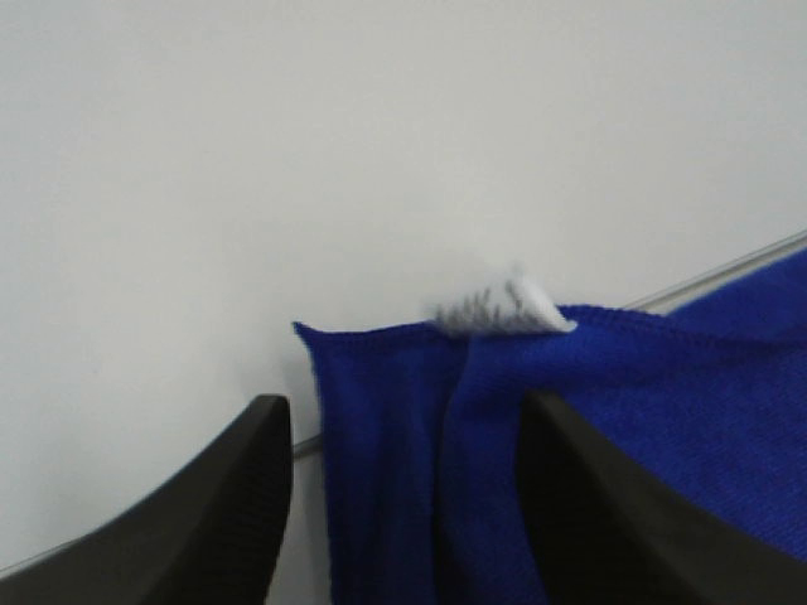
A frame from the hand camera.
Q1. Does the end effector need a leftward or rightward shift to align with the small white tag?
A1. Right.

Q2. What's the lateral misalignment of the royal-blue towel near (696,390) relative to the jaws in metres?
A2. Right: 0.08 m.

